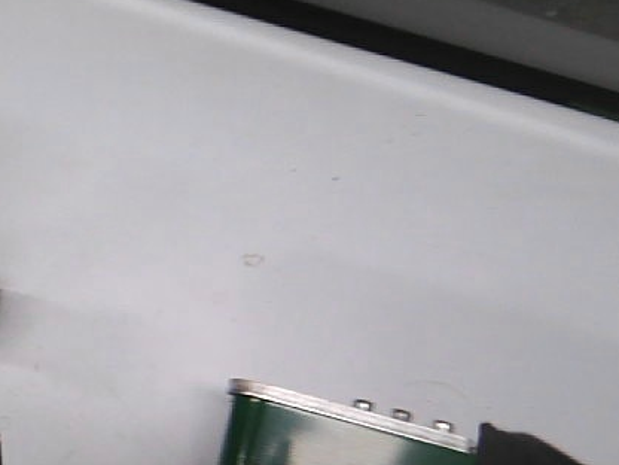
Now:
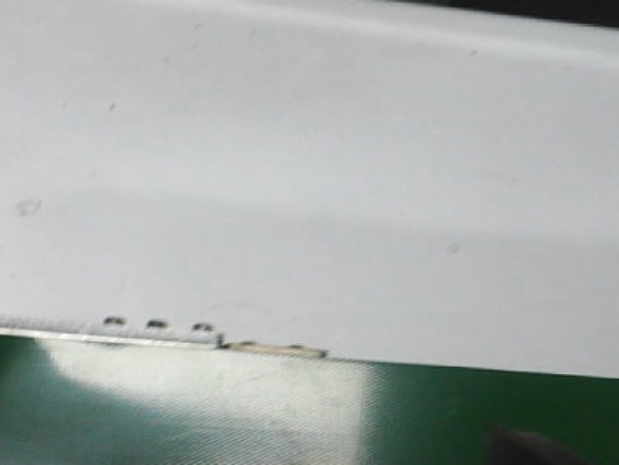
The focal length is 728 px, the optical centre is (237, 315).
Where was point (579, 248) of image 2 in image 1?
out of view
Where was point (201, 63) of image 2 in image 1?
[423, 149]
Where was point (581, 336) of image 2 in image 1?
out of view
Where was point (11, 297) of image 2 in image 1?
[228, 341]
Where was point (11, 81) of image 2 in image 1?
[251, 139]
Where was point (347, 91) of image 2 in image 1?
[553, 198]
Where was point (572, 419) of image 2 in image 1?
out of view
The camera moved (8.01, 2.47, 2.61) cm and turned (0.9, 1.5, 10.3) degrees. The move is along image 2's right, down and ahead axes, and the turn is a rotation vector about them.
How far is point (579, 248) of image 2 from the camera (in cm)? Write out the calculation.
Match in image 1: out of view, so can't triangulate
Depth ≈ 31.5 cm
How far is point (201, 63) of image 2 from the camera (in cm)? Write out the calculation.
Match in image 1: (423, 149)
Lens distortion: small
Corrected for the turn = (423, 149) rotated by (-0.9, -1.5, -10.3) degrees = (371, 133)
Parallax in x = 371 − 201 = 170 px
Pixels from centre = 371 − 237 = 134 px
Depth = (focal length × move right − pixels from centre × move ahead) / parallax = (728 × 8.01 − 134 × 2.61) / 170 = (5831.28 − 349.74) / 170 = 5481.54 / 170 = 32.2 cm
